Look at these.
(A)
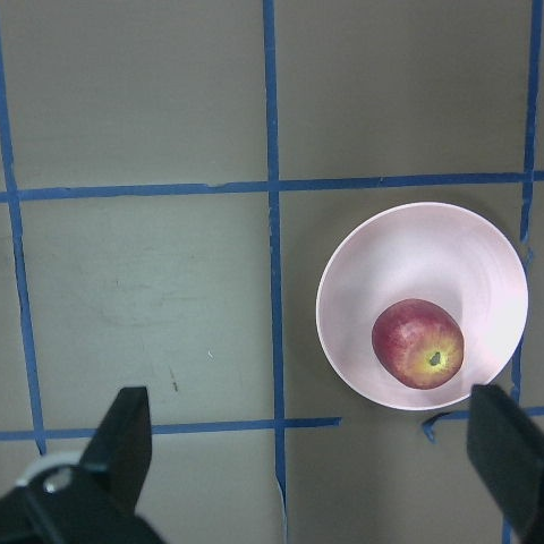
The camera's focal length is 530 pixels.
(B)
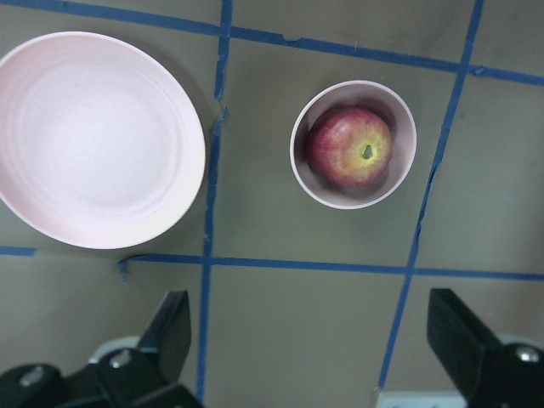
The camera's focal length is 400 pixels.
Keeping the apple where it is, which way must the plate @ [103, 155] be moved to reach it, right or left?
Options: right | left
right
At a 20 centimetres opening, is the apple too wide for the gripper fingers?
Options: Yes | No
No
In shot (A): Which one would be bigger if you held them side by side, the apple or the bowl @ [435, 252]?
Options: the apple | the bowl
the bowl
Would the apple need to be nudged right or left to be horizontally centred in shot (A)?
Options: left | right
left
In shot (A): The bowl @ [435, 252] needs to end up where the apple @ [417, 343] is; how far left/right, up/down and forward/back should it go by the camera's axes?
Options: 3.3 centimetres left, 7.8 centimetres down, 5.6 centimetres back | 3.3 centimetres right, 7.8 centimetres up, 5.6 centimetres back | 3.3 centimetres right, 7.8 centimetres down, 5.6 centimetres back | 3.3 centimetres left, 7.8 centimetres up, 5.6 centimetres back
3.3 centimetres left, 7.8 centimetres down, 5.6 centimetres back
